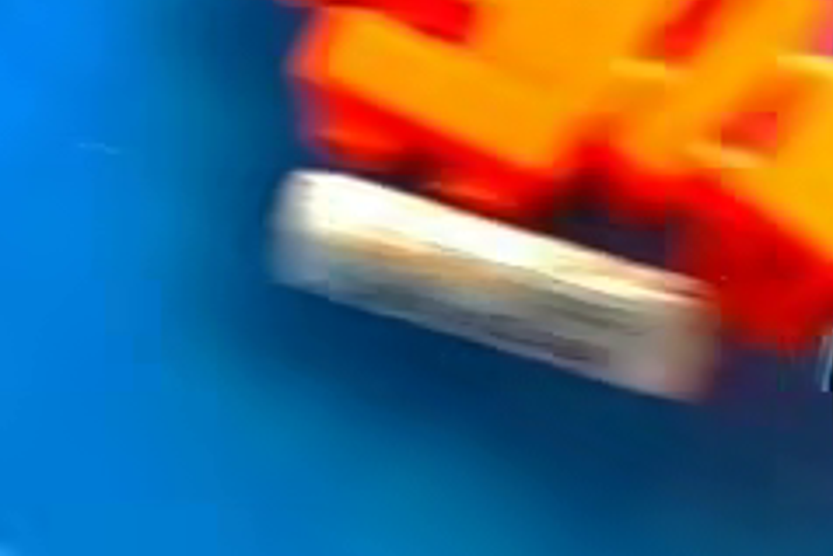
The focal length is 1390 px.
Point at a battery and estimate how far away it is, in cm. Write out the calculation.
Location: (386, 250)
Opposite edges: (475, 342), (510, 228)
Apparent span = sqrt((510 - 475)^2 + (342 - 228)^2) = 119 px
Physical span ≈ 1.3 cm
Distance = focal length * physical span / apparent span = 1390 * 1.3 / 119 = 15.2 cm
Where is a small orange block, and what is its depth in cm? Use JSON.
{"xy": [813, 222], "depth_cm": 12.8}
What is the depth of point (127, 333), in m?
0.16
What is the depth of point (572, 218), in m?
0.16
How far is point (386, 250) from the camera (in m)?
0.14
